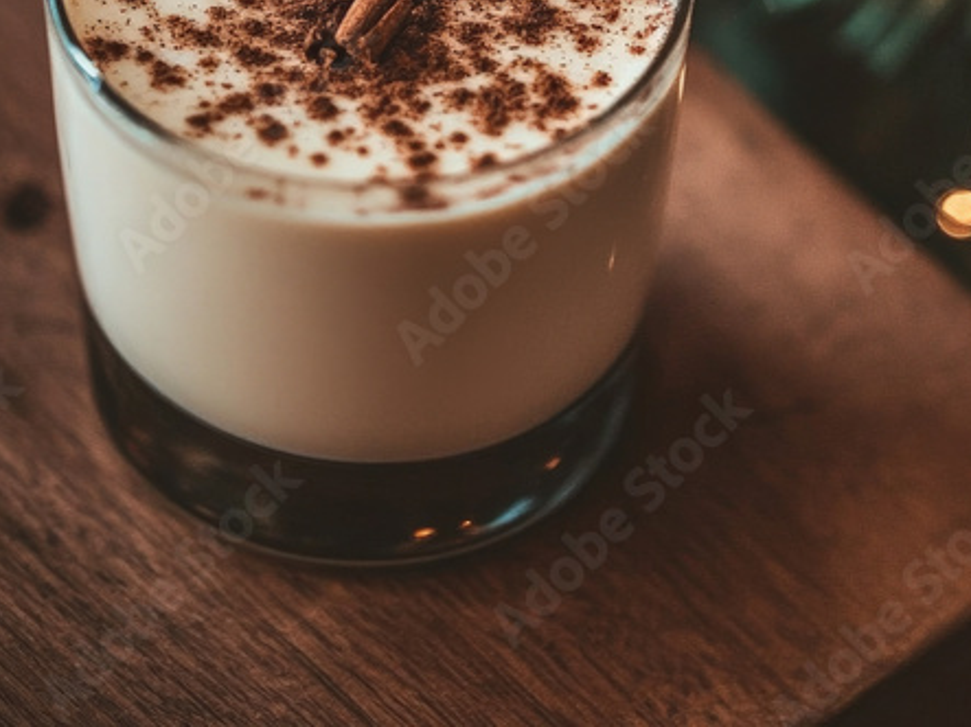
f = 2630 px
true distance the glass base near x=356, y=487 to the clear glass tumbler near x=360, y=283: 0.049m
real distance pixel x=369, y=360 to pixel x=647, y=550: 0.068m
range to the glass base: 0.379m
the clear glass tumbler depth: 0.341m
pixel x=369, y=360 camera distance: 0.354m
greater camera distance (pixel x=901, y=314, pixel x=244, y=360): pixel x=901, y=314
distance camera to pixel x=647, y=550: 0.401m
